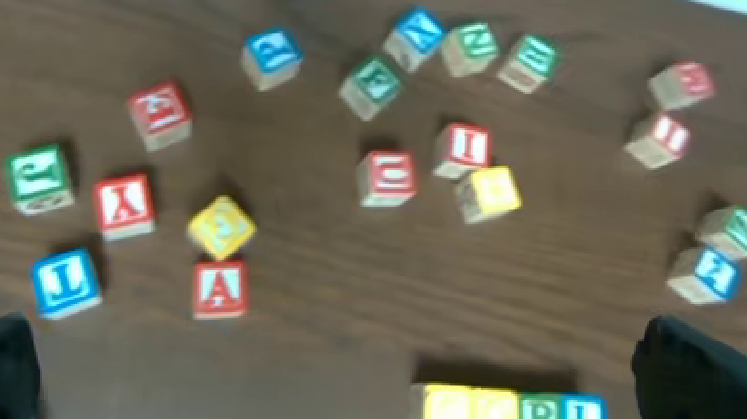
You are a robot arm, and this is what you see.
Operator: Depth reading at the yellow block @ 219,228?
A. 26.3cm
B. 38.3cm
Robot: B
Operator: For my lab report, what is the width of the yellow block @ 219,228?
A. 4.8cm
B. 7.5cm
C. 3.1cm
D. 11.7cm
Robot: C
